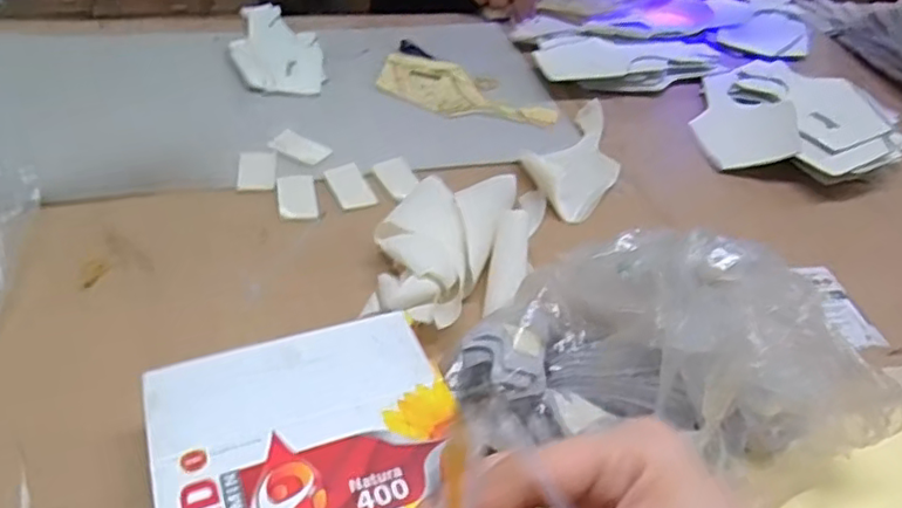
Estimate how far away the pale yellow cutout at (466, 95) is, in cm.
76.0
